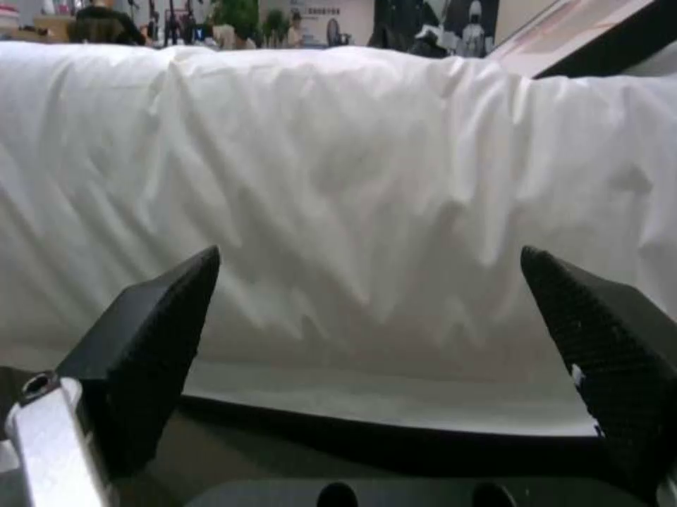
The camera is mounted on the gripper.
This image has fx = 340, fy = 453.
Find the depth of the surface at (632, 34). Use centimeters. The depth is 28.2 cm.
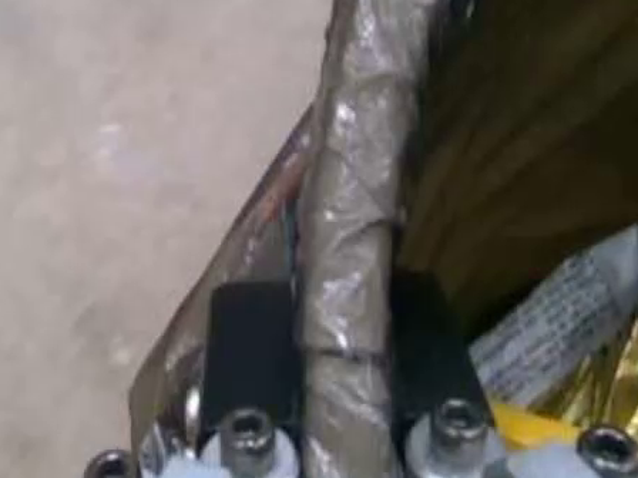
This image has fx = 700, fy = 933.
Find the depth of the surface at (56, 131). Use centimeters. The depth is 82.1 cm.
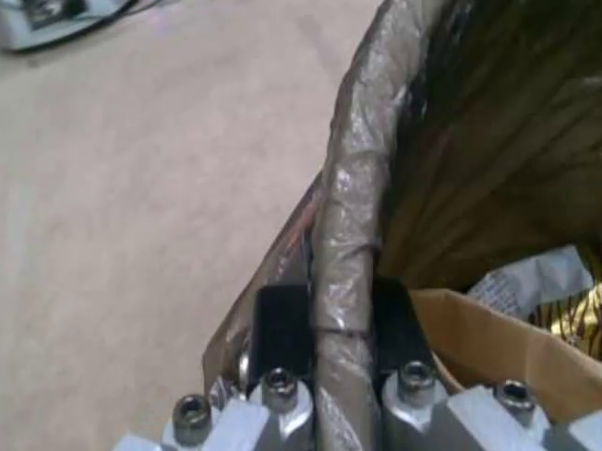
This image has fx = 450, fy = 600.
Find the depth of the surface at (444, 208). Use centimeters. The depth is 22.7 cm.
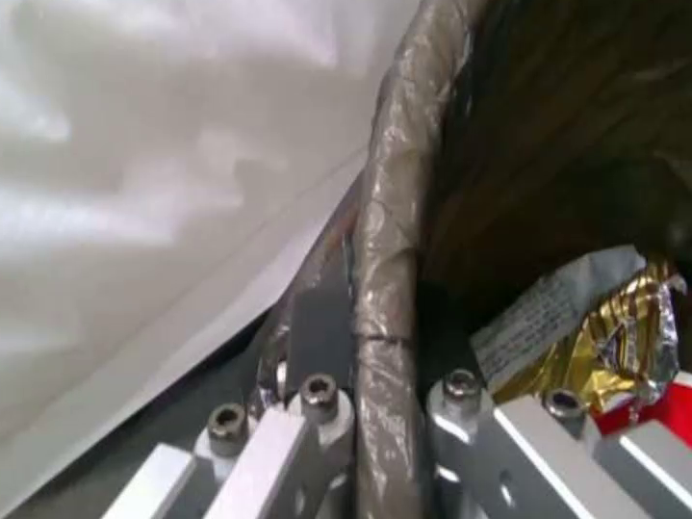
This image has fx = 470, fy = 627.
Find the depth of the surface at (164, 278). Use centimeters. The depth is 25.6 cm.
